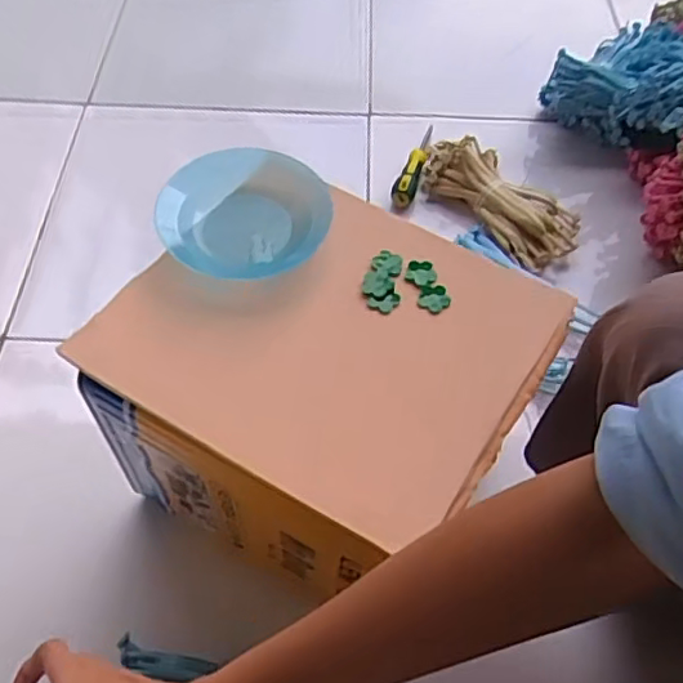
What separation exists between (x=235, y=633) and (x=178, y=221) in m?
0.399

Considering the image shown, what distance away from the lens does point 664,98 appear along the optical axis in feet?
2.725

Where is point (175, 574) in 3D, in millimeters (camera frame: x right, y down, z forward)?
(-159, 223, 690)

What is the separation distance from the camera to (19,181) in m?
1.097

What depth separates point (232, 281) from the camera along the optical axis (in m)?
0.495

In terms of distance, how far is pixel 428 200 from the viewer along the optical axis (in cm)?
89.0

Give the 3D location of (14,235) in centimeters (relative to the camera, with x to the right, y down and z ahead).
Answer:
(-53.8, -17.5, 118.5)

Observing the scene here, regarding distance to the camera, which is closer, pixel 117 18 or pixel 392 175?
pixel 392 175

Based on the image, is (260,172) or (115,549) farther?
(115,549)

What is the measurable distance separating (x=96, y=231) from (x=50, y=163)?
14.9 cm

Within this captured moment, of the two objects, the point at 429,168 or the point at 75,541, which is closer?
the point at 75,541

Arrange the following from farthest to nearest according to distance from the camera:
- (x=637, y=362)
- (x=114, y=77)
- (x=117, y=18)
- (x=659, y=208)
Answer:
(x=114, y=77), (x=117, y=18), (x=659, y=208), (x=637, y=362)

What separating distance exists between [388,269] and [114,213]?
761mm

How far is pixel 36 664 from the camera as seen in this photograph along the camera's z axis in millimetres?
424

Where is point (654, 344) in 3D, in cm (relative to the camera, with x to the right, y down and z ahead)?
(15.6, 0.2, 35.9)

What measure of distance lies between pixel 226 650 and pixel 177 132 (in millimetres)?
678

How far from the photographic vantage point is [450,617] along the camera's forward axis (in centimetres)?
31.9

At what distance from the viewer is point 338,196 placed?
560mm

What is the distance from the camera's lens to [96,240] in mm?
1201

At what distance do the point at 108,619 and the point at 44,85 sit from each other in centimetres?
113.8

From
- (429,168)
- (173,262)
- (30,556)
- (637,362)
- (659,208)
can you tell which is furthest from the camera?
(429,168)

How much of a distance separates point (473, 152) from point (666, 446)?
2.204 ft

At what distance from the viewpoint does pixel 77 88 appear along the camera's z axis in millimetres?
1447
